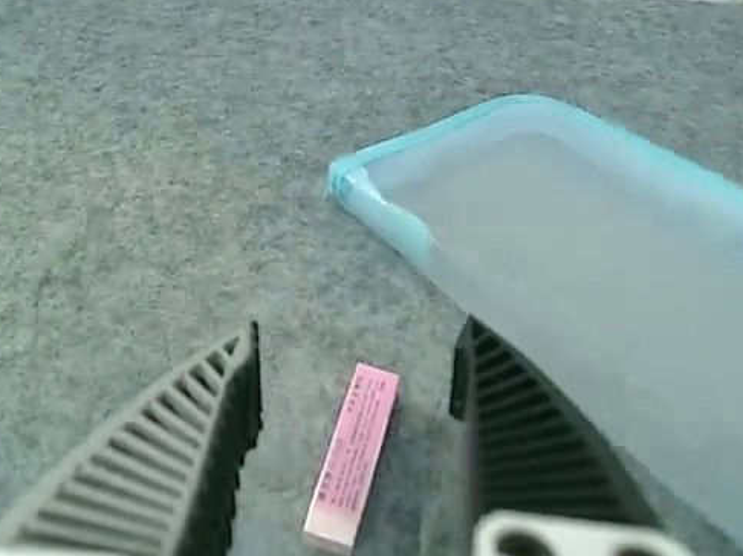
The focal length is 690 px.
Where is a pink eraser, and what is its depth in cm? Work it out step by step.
Pixel: (353, 455)
Opposite edges: (324, 548), (378, 369)
Size in pixels = √((378 − 324)² + (548 − 369)²) = 187 px
Physical size ≈ 5.5 cm
Depth = focal length × physical size / size in pixels = 690 × 5.5 / 187 = 20.3 cm
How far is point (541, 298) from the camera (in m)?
0.256
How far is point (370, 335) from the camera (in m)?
0.248
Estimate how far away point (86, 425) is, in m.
0.230
